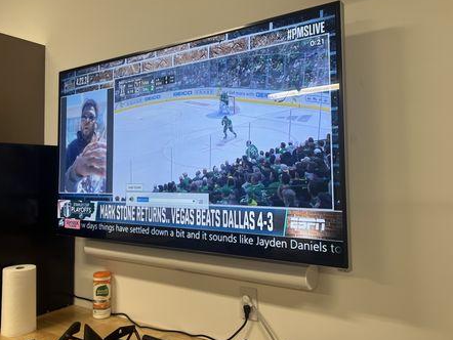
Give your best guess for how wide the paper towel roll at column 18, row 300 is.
~0.14 metres
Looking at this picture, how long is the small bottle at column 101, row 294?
~0.22 metres
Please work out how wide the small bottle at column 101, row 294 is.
~0.08 metres
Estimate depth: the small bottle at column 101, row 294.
~2.47 metres
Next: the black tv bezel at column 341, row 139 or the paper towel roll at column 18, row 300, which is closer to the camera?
the black tv bezel
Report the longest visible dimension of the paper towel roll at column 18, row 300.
~0.29 metres
